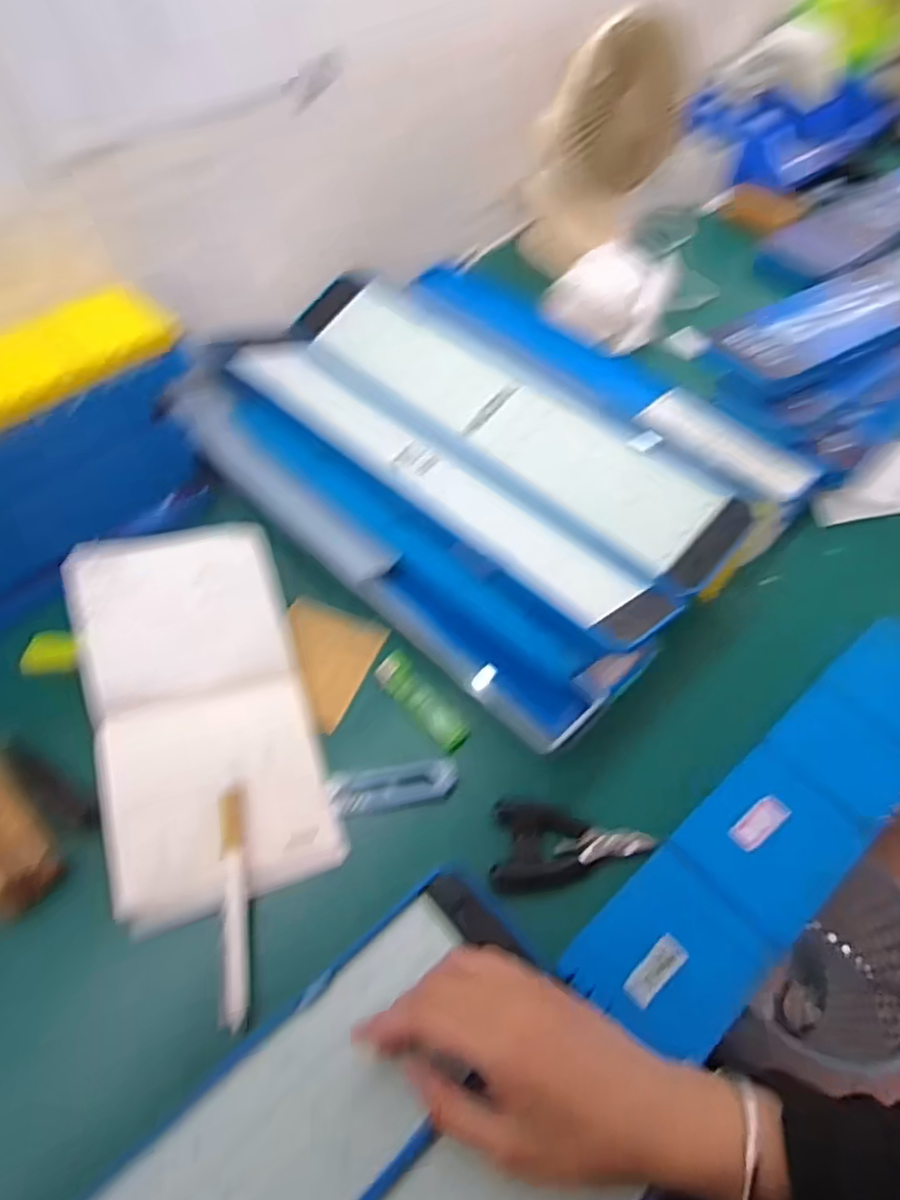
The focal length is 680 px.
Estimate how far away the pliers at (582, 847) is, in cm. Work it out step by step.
Edges: (501, 828), (657, 841)
Physical span across the line of sight ≈ 9.4 cm
Apparent span = √((657 - 501)² + (841 - 828)²) = 157 px
Depth = focal length × physical span / apparent span = 680 × 9.4 / 157 = 40.7 cm
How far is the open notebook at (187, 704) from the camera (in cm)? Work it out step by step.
Edges: (159, 535), (215, 912)
Physical span across the line of sight ≈ 24.6 cm
Apparent span = √((215 - 159)² + (912 - 535)²) = 381 px
Depth = focal length × physical span / apparent span = 680 × 24.6 / 381 = 43.9 cm
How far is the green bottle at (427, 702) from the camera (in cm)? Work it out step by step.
Edges: (382, 659), (463, 744)
Physical span across the line of sight ≈ 8.0 cm
Apparent span = √((463 - 382)² + (744 - 659)²) = 117 px
Depth = focal length × physical span / apparent span = 680 × 8.0 / 117 = 46.5 cm
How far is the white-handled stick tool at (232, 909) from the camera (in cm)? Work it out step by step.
Edges: (234, 784), (235, 1034)
Physical span across the line of sight ≈ 14.1 cm
Apparent span = √((235 - 234)² + (1034 - 784)²) = 250 px
Depth = focal length × physical span / apparent span = 680 × 14.1 / 250 = 38.4 cm
